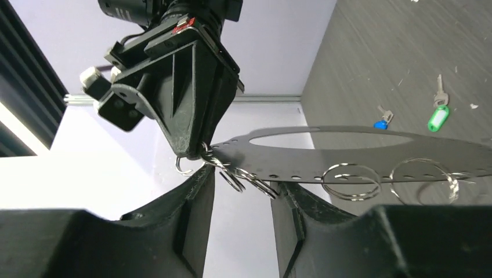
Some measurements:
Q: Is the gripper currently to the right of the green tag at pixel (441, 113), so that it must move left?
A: No
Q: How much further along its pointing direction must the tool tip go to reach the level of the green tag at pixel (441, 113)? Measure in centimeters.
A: Around 20.9 centimeters
